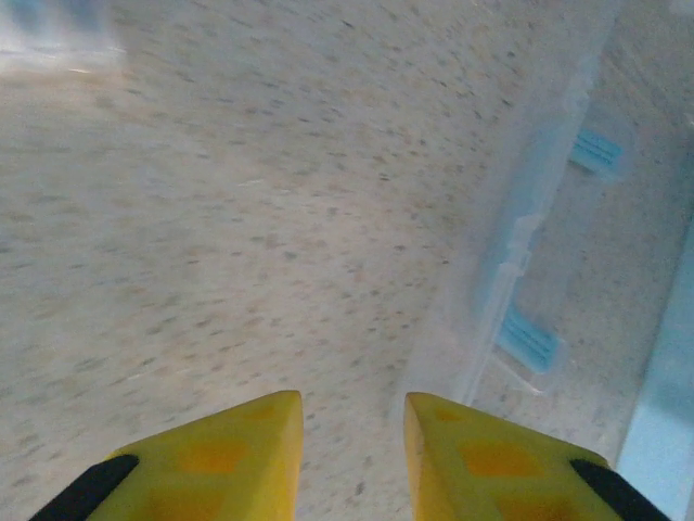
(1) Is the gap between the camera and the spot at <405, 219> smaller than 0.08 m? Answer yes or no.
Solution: no
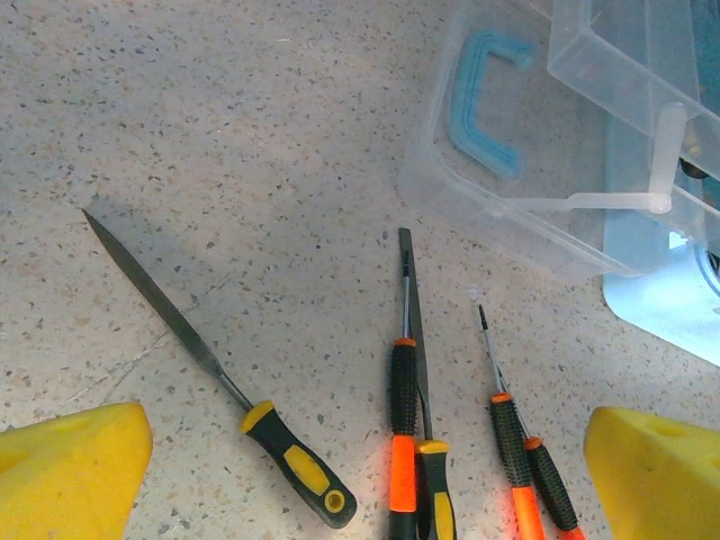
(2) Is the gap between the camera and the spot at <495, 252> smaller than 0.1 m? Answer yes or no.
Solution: no
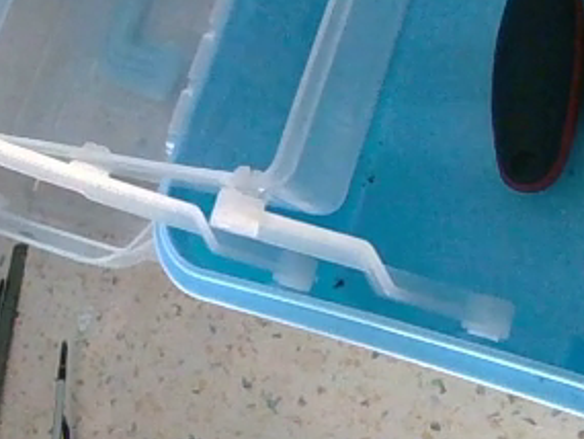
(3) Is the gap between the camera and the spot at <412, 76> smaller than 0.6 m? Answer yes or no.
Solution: yes
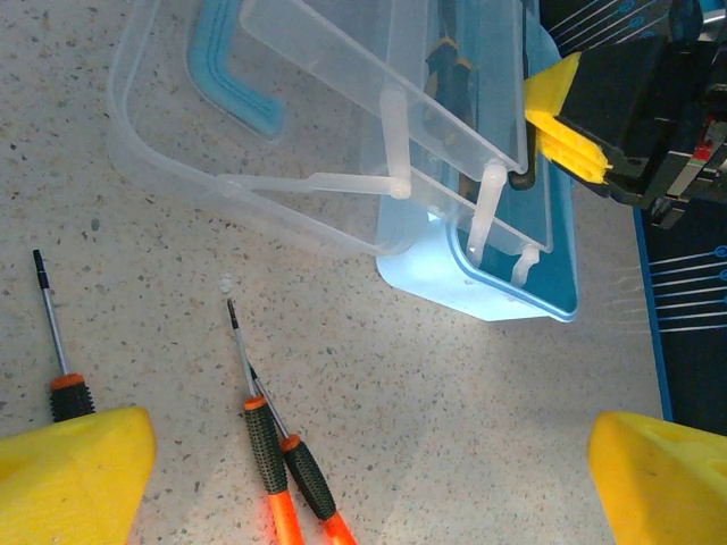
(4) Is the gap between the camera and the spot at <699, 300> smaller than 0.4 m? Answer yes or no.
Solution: no
